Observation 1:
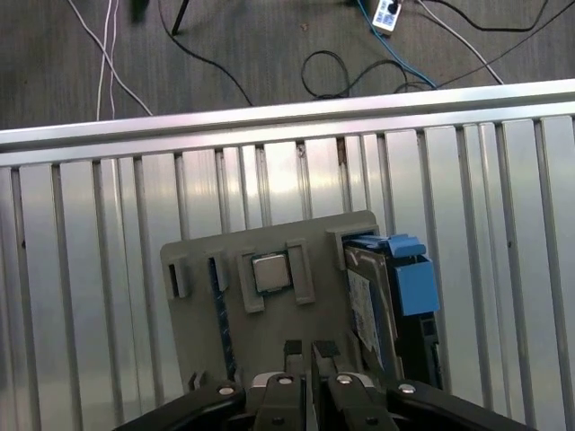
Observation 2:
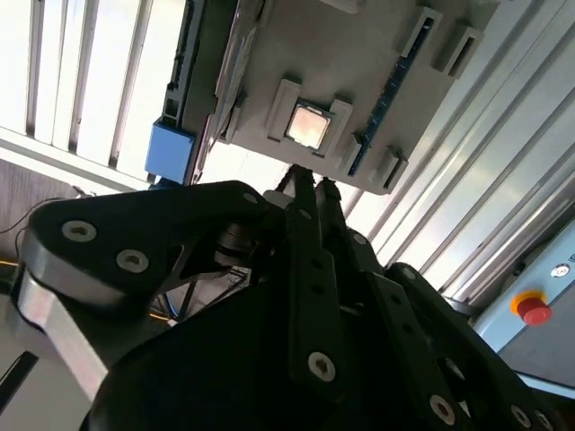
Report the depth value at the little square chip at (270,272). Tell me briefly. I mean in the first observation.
32.8cm or so.
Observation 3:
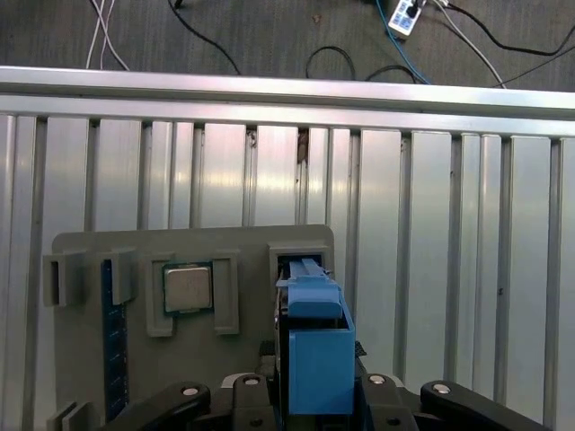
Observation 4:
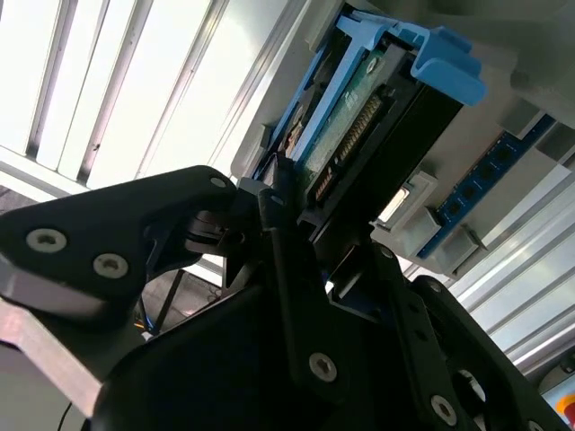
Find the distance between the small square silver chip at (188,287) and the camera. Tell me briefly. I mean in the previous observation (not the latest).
Maybe 25.1cm.
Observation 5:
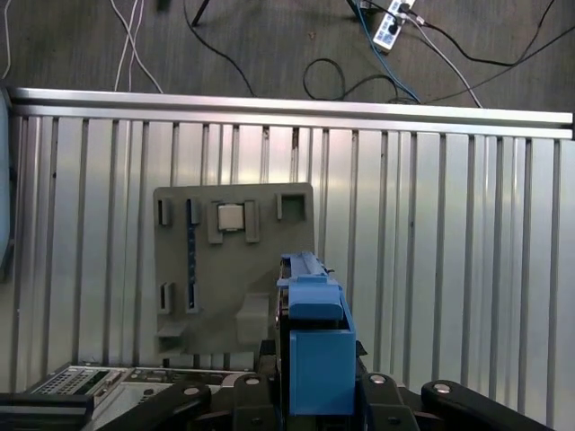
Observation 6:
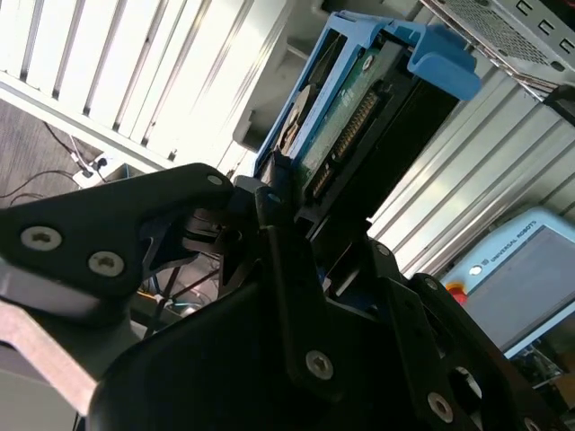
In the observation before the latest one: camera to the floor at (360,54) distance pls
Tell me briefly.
Looks like 133.7cm.
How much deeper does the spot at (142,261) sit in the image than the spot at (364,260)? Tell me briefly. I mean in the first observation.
11.0cm.
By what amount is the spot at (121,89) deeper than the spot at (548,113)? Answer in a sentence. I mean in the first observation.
The gap is 84.6cm.
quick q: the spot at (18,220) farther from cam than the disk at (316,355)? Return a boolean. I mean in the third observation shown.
True
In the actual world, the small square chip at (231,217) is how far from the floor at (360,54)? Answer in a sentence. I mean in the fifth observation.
I get 113.4cm.
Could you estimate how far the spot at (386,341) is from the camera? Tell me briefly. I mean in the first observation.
Roughly 21.1cm.
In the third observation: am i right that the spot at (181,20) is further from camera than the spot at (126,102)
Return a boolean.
True
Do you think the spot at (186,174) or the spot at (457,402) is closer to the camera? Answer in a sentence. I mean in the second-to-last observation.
The spot at (457,402) is closer.
